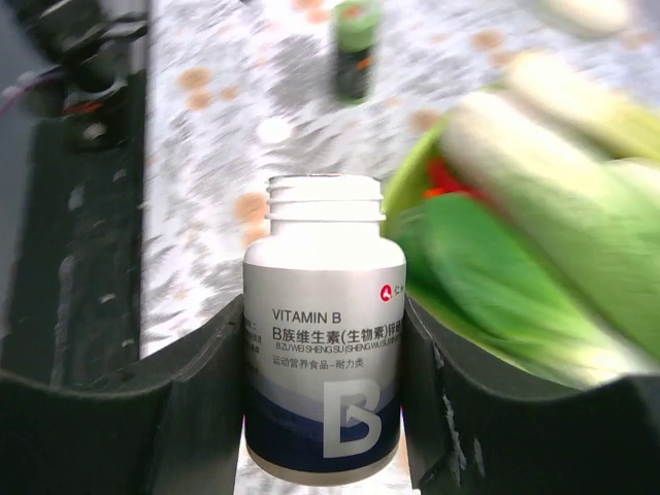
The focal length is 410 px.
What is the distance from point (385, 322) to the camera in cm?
11.1

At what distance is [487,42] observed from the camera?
1.836 ft

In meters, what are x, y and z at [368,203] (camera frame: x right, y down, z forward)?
(0.011, -0.014, 0.114)

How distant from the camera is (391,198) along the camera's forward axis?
0.352 m

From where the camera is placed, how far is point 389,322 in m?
0.113

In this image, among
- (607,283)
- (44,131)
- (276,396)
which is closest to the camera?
(276,396)

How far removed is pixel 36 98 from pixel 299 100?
1.103ft

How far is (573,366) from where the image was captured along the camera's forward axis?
27.4 cm

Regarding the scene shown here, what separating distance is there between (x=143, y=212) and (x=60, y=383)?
183 millimetres

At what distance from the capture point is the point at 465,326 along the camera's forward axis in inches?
11.19

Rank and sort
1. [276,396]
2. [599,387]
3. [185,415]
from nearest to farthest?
1. [599,387]
2. [185,415]
3. [276,396]

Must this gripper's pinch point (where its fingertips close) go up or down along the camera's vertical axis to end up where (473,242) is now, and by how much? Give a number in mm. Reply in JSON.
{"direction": "up", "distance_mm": 26}

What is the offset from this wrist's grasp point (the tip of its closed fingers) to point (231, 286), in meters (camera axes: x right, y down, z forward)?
(-0.097, 0.015, 0.254)

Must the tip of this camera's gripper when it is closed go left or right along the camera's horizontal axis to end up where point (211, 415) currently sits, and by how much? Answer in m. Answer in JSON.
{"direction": "left", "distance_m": 0.026}

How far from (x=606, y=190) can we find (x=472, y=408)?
0.267 m

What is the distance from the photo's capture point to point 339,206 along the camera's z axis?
0.110 m

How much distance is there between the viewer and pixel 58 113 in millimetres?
500

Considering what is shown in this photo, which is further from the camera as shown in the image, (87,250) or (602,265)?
(87,250)

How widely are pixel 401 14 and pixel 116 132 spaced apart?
1.394 feet

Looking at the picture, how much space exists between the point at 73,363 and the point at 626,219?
0.460 meters

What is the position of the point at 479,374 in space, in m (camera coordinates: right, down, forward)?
(0.029, 0.024, 0.077)

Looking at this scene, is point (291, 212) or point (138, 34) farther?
point (138, 34)

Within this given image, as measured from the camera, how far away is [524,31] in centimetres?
57.1

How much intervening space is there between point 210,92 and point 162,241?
0.215 metres

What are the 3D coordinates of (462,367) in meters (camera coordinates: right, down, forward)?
(0.027, 0.023, 0.082)

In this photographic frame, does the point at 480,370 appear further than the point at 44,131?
No

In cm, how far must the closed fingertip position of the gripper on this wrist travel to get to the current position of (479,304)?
16.1
